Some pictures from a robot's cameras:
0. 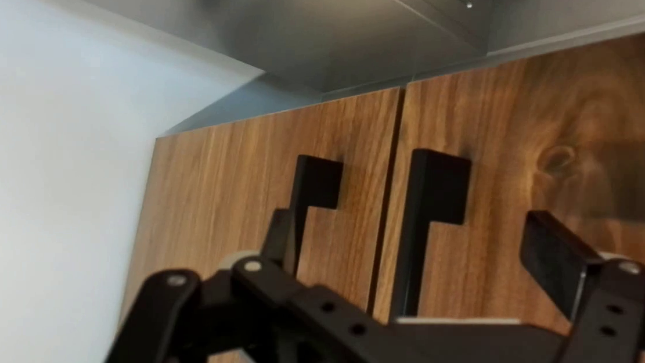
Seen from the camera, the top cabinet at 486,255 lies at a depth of 20.6 centimetres.
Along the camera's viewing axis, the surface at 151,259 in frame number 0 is 64.3 centimetres out.
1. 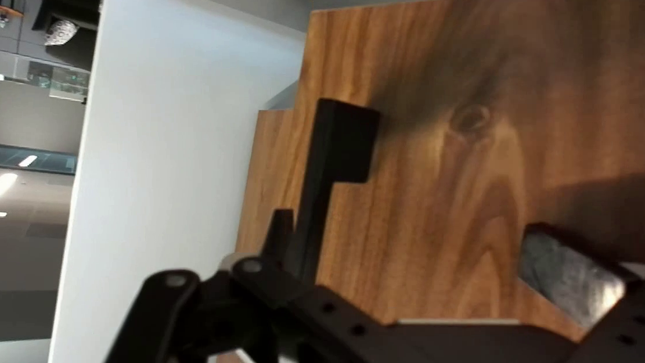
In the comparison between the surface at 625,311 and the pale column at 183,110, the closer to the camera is the surface at 625,311.
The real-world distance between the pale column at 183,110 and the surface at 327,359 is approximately 81.9 centimetres.
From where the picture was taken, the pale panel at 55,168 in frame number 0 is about 68.3 centimetres away.
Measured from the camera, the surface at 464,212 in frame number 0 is 22.0 centimetres away.
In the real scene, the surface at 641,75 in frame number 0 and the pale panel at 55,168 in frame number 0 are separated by 75.6 centimetres, point to point.
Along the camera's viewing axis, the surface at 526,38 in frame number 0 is 62.9 centimetres out.
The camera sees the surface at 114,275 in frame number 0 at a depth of 73.3 centimetres.
